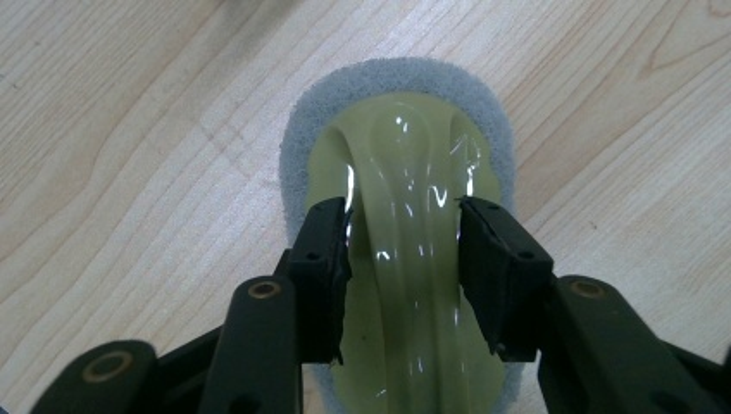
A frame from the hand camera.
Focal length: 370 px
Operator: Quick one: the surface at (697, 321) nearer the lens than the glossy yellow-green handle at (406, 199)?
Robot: No.
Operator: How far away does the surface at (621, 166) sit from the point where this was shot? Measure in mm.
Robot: Approx. 143 mm.
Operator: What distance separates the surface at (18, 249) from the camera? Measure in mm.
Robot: Approx. 151 mm.
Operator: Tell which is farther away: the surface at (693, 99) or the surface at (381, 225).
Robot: The surface at (693, 99).
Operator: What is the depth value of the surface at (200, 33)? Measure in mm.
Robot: Approx. 142 mm.
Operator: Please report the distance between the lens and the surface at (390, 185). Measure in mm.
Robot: Approx. 94 mm.
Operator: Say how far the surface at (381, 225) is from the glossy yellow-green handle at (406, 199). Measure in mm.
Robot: Approx. 9 mm.
